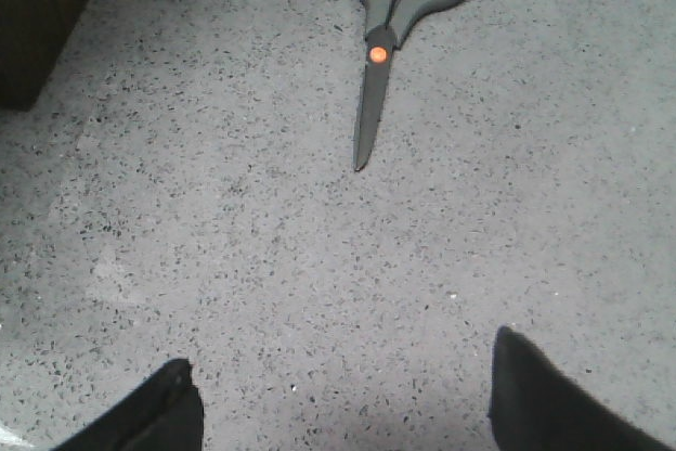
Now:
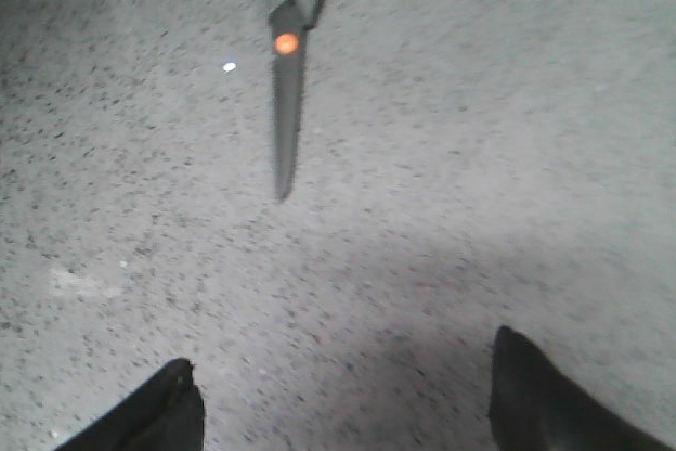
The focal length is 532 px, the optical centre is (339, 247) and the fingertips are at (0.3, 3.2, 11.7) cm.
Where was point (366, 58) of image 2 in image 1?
[440, 77]
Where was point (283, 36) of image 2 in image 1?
[376, 48]
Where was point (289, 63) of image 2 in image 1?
[377, 70]
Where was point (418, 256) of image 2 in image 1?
[470, 231]
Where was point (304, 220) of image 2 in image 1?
[376, 188]
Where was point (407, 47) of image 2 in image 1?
[475, 75]
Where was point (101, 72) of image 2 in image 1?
[221, 53]
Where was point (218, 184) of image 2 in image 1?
[306, 150]
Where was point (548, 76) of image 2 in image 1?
[590, 114]
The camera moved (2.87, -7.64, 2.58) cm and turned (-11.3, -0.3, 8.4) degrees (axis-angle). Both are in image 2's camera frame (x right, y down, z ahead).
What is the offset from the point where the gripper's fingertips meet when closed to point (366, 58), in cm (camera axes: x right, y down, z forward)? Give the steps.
Match in image 1: (440, 77)
Lens distortion: small
Without the rotation = (440, 77) rotated by (11.3, 0.3, -8.4) degrees = (416, -63)
Parallax in y = -63 - 58 = -121 px
Pixels from centre = -63 - 247 = -310 px
Depth = (focal length · move down - pixels from centre · move ahead) / parallax = (532 · (-7.64) - (-310) · 2.58) / (-121) = (-4064.48 - (-799.8)) / (-121) = -3264.68 / (-121) = 27.0 cm
Right of the camera = (x - centre x) · depth / focal length = (366 - 339) · 27.0 / 532 = 1.4 cm
Down from the camera = (y - centre y) · depth / focal length = (58 - 247) · 27.0 / 532 = -9.6 cm
Offset = (right, down, depth) - fingertips = (1.4, -9.6, 27.0) - (0.3, 3.2, 11.7) = (1.1, -12.8, 15.3) cm
Would closing now pinch that exact spot? no
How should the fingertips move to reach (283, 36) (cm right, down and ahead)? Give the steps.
Match in image 1: (376, 48)
Lens distortion: small
Without the rotation = (376, 48) rotated by (11.3, 0.3, -8.4) degrees = (342, -87)
Parallax in y = -87 - 36 = -123 px
Pixels from centre = -87 - 247 = -334 px
Depth = (focal length · move down - pixels from centre · move ahead) / parallax = (532 · (-7.64) - (-334) · 2.58) / (-123) = (-4064.48 - (-861.72)) / (-123) = -3202.76 / (-123) = 26.0 cm
Right of the camera = (x - centre x) · depth / focal length = (283 - 339) · 26.0 / 532 = -2.7 cm
Down from the camera = (y - centre y) · depth / focal length = (36 - 247) · 26.0 / 532 = -10.3 cm
Offset = (right, down, depth) - fingertips = (-2.7, -10.3, 26.0) - (0.3, 3.2, 11.7) = (-3.0, -13.5, 14.3) cm
Would closing now pinch that exact spot? no
